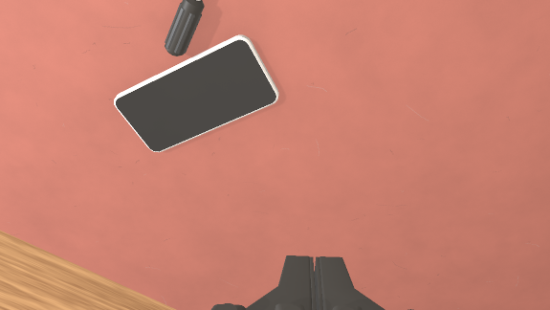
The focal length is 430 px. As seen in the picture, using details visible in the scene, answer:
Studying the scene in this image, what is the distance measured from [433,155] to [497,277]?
222 millimetres

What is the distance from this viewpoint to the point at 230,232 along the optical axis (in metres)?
0.520

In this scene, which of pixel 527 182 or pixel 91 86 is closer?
pixel 91 86

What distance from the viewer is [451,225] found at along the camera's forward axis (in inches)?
19.63

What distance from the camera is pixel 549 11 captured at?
356 mm

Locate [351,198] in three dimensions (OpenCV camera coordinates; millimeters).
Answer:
(85, 48, 481)

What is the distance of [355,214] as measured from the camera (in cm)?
49.5

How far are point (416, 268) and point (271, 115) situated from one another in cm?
28.3

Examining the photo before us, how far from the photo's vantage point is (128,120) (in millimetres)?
424

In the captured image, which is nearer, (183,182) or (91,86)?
(91,86)

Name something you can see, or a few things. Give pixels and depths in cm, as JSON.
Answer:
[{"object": "phone", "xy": [198, 95], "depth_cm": 40.5}, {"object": "screwdriver", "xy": [186, 22], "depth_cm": 35.5}]

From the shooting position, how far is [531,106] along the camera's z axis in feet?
1.334

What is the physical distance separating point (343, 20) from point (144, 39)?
0.573 ft

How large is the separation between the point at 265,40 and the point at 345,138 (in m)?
0.128

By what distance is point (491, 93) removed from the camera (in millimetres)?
400

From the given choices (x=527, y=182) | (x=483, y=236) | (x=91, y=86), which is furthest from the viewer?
(x=483, y=236)

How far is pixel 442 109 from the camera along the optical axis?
41.2 centimetres

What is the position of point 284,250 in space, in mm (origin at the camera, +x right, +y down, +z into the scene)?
(12, 117, 534)
